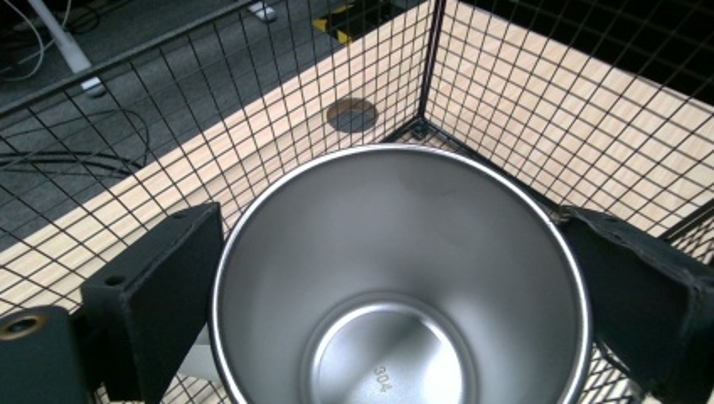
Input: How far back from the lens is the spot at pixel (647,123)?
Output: ~33.9 centimeters
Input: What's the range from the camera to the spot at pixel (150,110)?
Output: ~124.5 centimeters
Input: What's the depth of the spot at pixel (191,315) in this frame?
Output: ~7.9 centimeters
